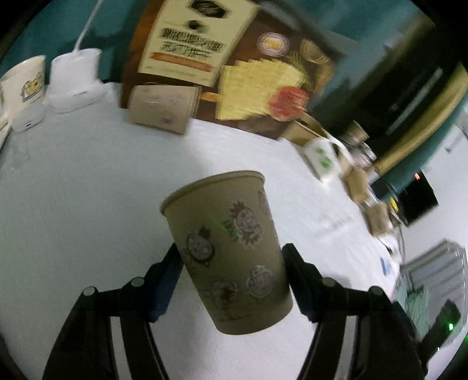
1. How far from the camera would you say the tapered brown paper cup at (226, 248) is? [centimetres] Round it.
8
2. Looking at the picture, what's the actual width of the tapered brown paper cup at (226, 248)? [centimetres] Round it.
5
